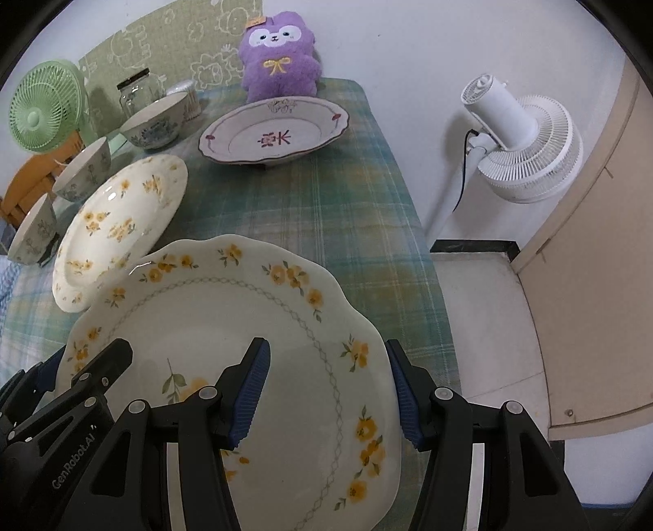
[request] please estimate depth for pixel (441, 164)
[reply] 62.0 cm
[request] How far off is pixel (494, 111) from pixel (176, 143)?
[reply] 54.0 cm
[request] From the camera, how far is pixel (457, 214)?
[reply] 82.8 cm
